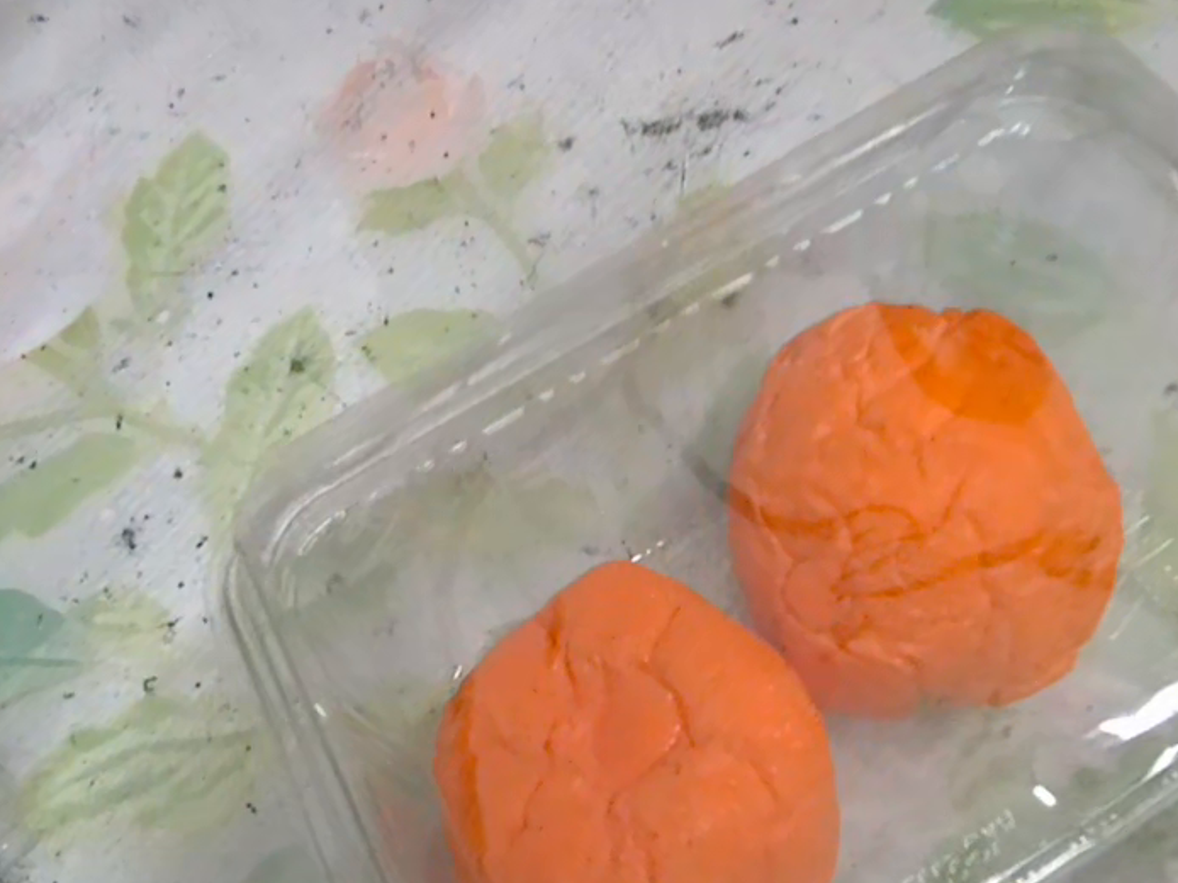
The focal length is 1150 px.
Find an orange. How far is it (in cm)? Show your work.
Location: (632, 748)
Edges: (464, 879), (812, 705)
Span in the image = sqrt((812 - 464)**2 + (879 - 705)**2) = 389 px
True span ~ 5.9 cm
Distance = focal length * true span / span in the image = 1150 * 5.9 / 389 = 17.4 cm
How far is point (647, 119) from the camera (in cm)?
28.1
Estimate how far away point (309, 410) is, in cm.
25.7
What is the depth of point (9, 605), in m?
0.245
